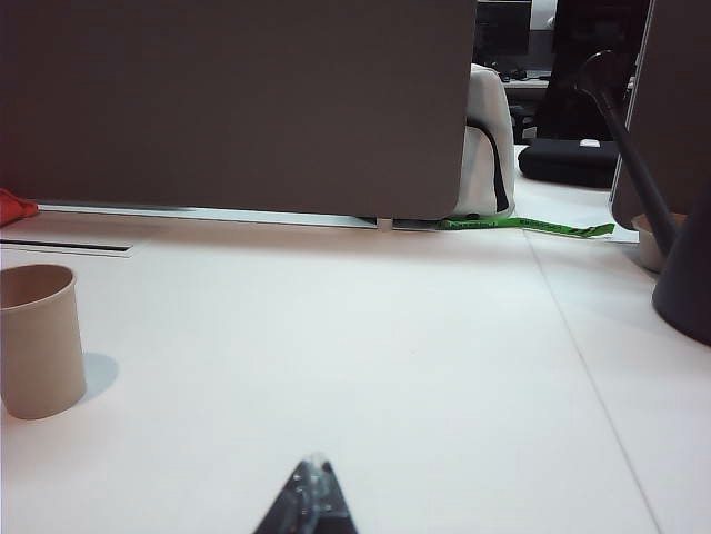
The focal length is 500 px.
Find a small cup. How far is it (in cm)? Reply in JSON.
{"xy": [42, 362], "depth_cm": 35.0}
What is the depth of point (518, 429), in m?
0.360
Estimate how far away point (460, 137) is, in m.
0.662
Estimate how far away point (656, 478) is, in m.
0.320
